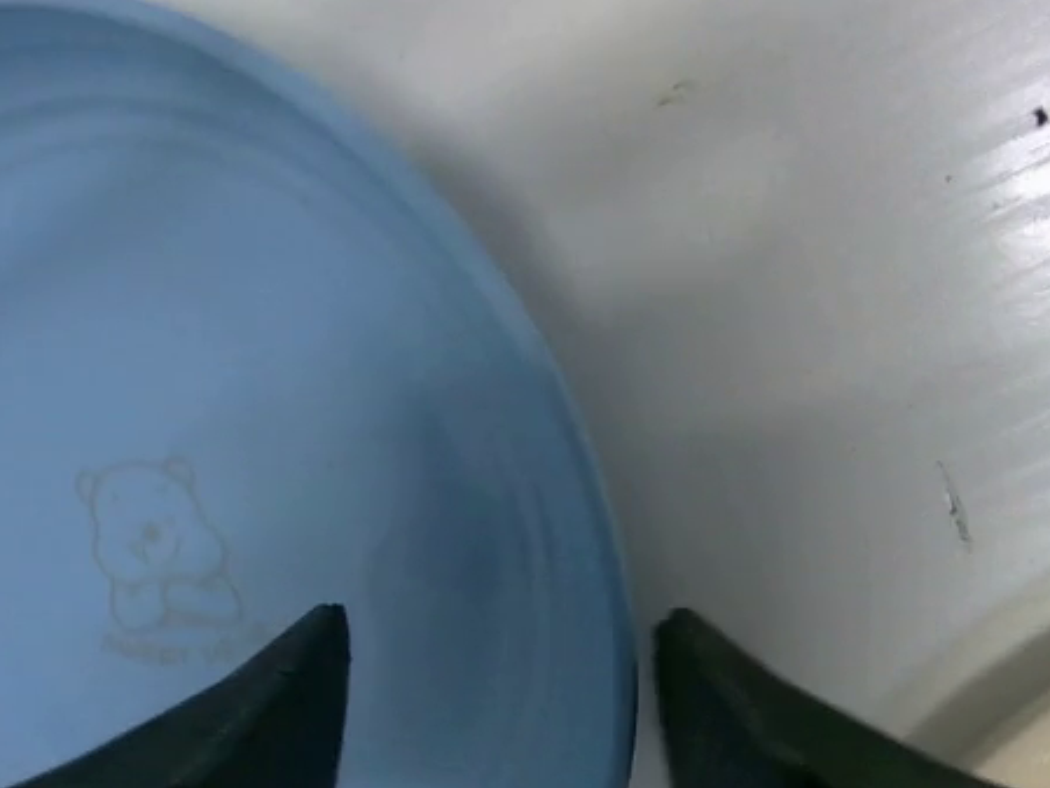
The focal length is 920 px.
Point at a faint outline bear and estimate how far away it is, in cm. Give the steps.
Position in the image: (160, 550)
Edges: (135, 461), (179, 624)
Apparent size = √((179 - 135)² + (624 - 461)²) = 169 px
Actual size ≈ 3.1 cm
Distance from the camera = focal length · actual size / apparent size = 920 · 3.1 / 169 = 16.9 cm
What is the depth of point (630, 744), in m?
0.148
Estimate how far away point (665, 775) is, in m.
0.161
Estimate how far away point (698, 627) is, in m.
0.130
